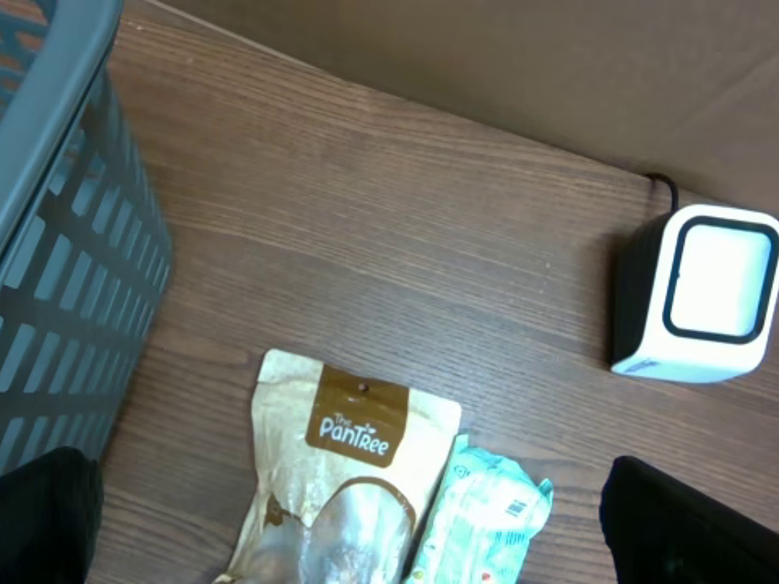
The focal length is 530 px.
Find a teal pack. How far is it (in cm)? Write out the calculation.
Position in the image: (492, 508)
Edges: (433, 507), (529, 542)
Apparent size = √((529 − 433)² + (542 − 507)²) = 102 px
True size ≈ 7.4 cm
Distance from the camera = focal length × true size / apparent size = 530 × 7.4 / 102 = 38.5 cm
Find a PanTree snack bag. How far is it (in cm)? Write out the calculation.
Position in the image: (354, 432)
Edges: (256, 468), (422, 512)
Apparent size = √((422 − 256)² + (512 − 468)²) = 172 px
True size ≈ 12.2 cm
Distance from the camera = focal length × true size / apparent size = 530 × 12.2 / 172 = 37.6 cm
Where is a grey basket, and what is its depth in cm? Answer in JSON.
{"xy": [0, 249], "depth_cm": 14.9}
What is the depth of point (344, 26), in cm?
41.7
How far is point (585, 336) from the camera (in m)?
0.426
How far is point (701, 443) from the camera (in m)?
0.413
